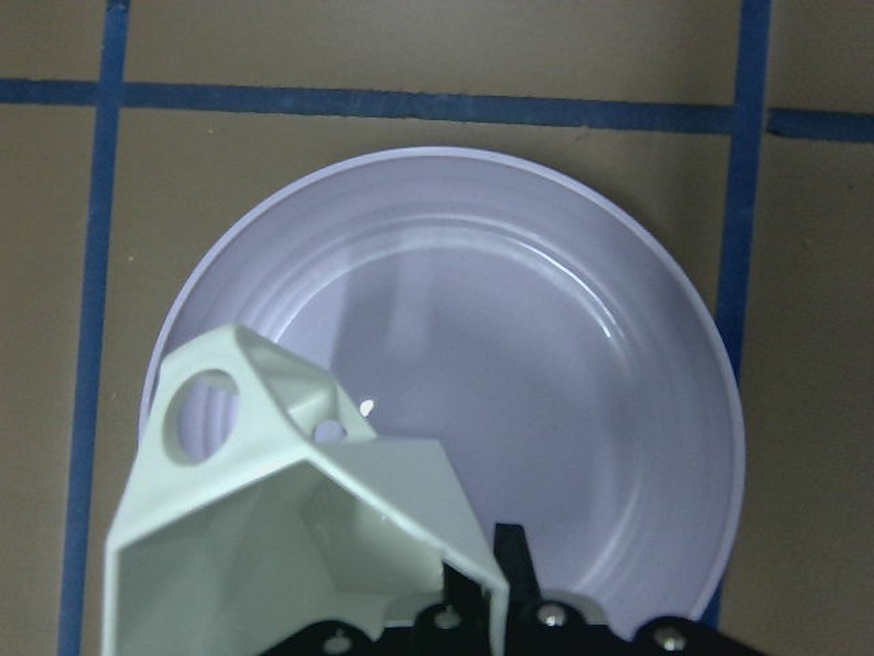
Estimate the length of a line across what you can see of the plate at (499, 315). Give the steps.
Physical size ≈ 18.7 cm
Opposite edges: (219, 241), (742, 470)
Size in the image = sqrt((742 - 219)^2 + (470 - 241)^2) = 571 px
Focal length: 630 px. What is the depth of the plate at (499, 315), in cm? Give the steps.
Depth = focal length * physical size / size in the image = 630 * 18.7 / 571 = 20.6 cm
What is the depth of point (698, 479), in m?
0.207
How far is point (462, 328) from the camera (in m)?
0.225
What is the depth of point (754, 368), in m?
0.218
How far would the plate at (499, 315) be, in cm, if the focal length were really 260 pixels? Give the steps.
Depth = focal length * physical size / size in the image = 260 * 18.7 / 571 = 8.5 cm
